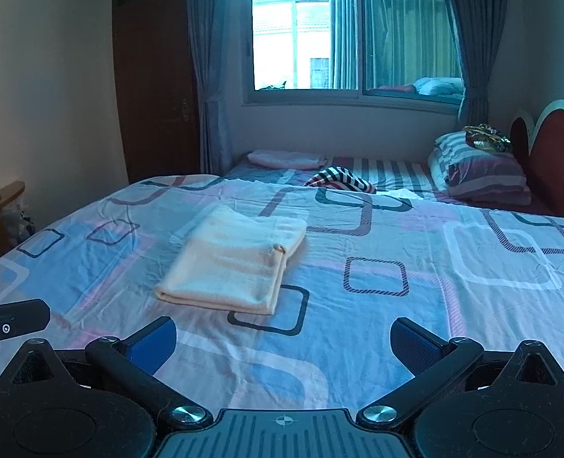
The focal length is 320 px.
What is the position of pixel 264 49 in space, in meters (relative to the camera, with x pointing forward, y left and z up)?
(2.326, 0.139, 1.438)

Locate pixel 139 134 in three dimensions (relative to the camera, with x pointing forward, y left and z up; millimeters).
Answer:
(2636, 1267, 851)

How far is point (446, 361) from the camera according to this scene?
0.073m

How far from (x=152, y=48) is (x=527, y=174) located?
2.921m

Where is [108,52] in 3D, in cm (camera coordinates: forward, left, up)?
(231.8, 155.5, 159.5)

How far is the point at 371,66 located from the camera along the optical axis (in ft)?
7.135

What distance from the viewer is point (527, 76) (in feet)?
5.247

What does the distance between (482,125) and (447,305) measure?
1.852m

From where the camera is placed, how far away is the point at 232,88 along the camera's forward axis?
2313 millimetres

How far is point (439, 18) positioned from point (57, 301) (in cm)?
279.7

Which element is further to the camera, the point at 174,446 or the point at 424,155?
the point at 424,155

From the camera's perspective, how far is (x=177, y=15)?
2.091 meters

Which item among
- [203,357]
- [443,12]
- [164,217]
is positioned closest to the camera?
[203,357]

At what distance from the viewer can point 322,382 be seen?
33.0 cm

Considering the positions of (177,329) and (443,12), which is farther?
(443,12)

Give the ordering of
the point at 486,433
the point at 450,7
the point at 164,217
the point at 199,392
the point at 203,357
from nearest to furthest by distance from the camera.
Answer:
the point at 486,433 < the point at 199,392 < the point at 203,357 < the point at 164,217 < the point at 450,7

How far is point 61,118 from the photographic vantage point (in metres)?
2.064

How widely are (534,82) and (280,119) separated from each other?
1880 mm

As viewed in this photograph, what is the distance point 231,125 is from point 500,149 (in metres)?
1.891

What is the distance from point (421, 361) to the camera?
0.098 meters

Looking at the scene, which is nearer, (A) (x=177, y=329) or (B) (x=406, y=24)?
(A) (x=177, y=329)

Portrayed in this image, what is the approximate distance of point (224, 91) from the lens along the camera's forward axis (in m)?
2.305

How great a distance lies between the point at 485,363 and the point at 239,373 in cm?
31.4
